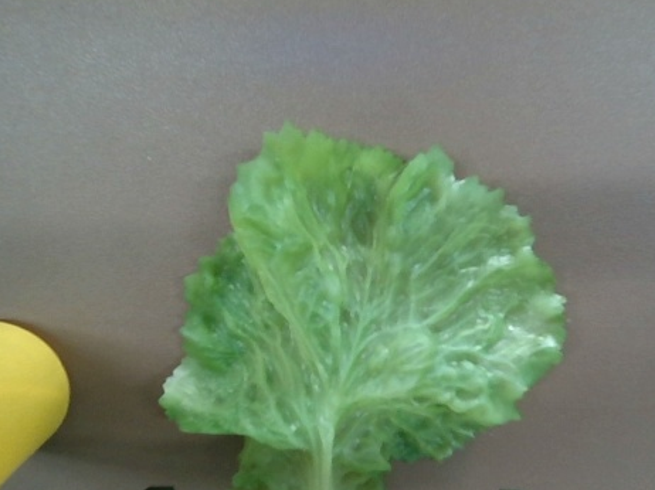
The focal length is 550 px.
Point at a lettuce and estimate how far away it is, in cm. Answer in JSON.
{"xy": [376, 316], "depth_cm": 16.6}
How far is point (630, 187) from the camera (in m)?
0.173
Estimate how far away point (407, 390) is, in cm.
16.7
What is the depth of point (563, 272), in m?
0.181
